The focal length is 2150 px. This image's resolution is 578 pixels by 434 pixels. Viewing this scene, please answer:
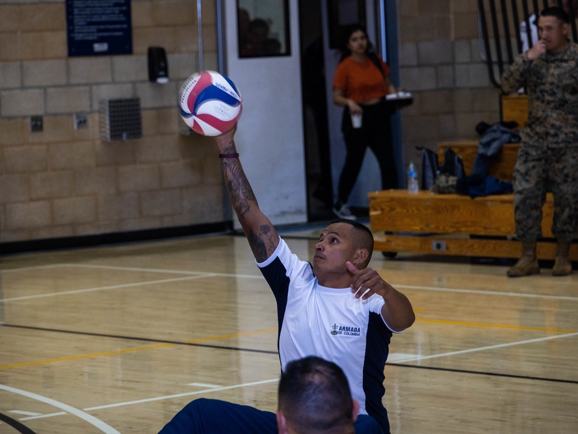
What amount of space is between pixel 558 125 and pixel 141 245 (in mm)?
7310

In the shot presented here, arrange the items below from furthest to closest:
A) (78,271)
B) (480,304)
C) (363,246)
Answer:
(78,271) > (480,304) > (363,246)

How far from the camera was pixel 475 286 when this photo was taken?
16082mm

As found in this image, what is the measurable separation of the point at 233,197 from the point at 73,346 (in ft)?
18.4

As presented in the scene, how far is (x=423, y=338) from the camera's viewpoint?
41.0ft

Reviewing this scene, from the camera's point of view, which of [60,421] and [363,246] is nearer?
[363,246]

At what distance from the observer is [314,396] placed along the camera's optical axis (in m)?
4.28

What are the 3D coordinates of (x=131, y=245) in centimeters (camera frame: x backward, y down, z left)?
(-2237, 30, 165)

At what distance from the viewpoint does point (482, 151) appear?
18457mm

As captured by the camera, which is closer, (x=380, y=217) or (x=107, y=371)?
(x=107, y=371)

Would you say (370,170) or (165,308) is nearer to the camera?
(165,308)

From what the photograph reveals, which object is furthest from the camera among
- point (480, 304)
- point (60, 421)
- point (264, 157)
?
point (264, 157)

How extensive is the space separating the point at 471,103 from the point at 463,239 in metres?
7.87

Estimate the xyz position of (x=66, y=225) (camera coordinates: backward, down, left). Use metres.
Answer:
(-21.74, 0.09, 2.25)

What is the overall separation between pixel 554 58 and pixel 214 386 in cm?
636

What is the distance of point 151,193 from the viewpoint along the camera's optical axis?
22.7 metres

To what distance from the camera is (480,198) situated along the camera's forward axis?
1783 centimetres

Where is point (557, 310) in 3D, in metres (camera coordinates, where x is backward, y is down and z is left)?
(-13.96, 0.60, -1.75)

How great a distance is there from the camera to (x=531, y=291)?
50.8 ft

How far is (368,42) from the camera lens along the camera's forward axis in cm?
2347

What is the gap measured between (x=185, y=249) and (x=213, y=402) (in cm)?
1541

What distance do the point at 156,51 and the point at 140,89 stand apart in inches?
19.6

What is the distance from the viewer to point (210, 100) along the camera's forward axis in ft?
25.2
